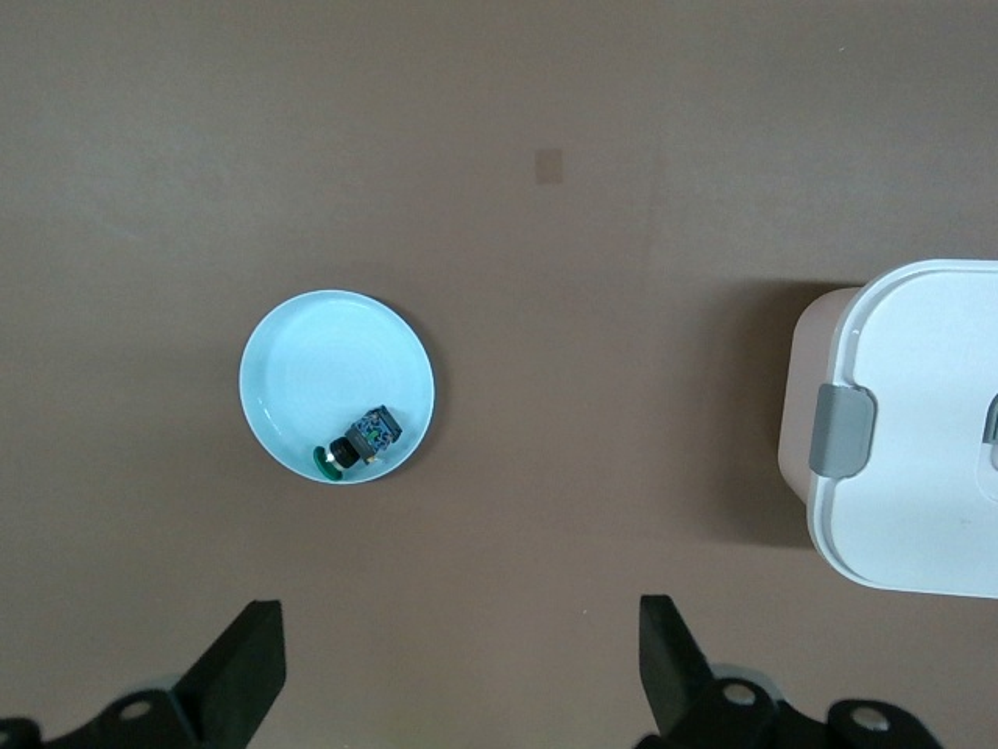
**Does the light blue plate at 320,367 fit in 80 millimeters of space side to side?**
no

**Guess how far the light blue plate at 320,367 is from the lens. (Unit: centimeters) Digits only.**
57.5

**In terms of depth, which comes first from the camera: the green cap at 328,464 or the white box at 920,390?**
white box

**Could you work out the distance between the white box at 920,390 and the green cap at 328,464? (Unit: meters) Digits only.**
0.478

